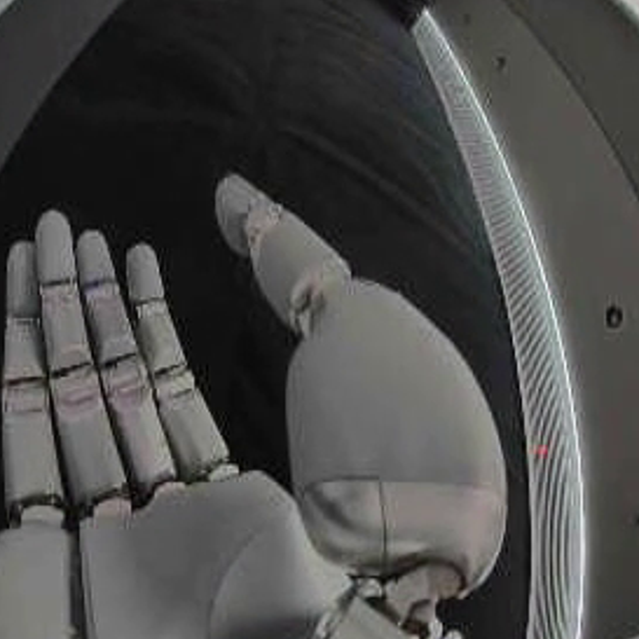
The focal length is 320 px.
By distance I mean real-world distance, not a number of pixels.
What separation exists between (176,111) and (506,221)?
180.7 centimetres

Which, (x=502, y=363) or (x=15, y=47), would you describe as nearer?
(x=15, y=47)

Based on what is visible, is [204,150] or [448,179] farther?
[448,179]

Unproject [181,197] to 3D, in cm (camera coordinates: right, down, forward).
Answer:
(-32.2, -23.4, 66.9)

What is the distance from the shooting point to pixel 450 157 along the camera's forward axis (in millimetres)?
1908

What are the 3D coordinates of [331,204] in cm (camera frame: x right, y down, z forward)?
(4.5, -30.1, 101.5)

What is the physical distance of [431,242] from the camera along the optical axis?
135.8 cm

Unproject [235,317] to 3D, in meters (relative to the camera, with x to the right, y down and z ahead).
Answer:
(-0.178, -0.003, 0.650)

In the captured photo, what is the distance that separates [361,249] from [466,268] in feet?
2.48

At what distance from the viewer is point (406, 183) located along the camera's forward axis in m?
1.39

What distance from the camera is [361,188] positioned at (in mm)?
1154

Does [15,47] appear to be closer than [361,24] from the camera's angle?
Yes

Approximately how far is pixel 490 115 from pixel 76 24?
7.687 ft

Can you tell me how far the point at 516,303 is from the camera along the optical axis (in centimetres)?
159.9

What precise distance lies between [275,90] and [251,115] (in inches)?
7.93

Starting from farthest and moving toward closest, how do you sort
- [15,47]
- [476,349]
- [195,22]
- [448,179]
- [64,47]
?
[448,179] > [476,349] > [195,22] > [64,47] > [15,47]

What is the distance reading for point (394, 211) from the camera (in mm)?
1243

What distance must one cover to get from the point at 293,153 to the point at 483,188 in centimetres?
150.3

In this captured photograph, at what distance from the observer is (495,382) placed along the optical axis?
1.34m

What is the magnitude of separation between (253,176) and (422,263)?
28.98 inches

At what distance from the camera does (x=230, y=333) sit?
0.64 meters

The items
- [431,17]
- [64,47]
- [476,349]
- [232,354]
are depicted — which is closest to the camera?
[64,47]

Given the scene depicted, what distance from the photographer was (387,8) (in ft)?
8.52
